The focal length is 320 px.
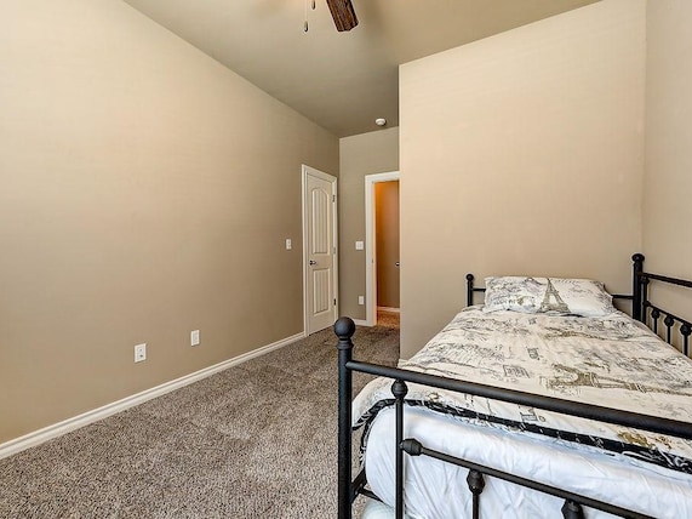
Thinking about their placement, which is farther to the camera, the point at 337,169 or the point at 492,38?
the point at 337,169

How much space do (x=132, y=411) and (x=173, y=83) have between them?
7.75 feet

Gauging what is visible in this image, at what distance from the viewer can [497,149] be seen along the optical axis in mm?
2510

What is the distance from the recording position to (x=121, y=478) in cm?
148

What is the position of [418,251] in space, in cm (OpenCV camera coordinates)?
(63, -7, 283)

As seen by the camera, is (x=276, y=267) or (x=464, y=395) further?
(x=276, y=267)

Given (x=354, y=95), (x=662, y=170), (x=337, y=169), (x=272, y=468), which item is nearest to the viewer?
(x=272, y=468)

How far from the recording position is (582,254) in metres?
2.27

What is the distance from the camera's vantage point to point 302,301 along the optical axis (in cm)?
385

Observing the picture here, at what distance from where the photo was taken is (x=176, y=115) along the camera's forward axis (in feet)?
8.14

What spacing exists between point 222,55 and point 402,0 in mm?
1516

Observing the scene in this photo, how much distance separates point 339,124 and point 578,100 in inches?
102

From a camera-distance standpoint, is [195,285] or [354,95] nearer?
[195,285]

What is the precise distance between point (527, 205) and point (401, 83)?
1.51 meters

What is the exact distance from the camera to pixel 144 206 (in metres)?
2.28

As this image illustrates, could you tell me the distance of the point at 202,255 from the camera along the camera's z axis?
2.68 m

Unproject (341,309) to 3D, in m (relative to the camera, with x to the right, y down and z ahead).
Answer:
(-0.07, 0.72, 4.66)

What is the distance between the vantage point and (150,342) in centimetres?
232

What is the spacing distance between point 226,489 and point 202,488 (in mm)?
104

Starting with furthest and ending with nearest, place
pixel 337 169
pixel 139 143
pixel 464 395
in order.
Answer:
pixel 337 169
pixel 139 143
pixel 464 395

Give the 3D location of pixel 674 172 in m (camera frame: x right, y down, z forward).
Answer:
(1.78, -0.47, 1.75)

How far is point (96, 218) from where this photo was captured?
6.62 ft

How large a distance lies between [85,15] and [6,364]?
205cm
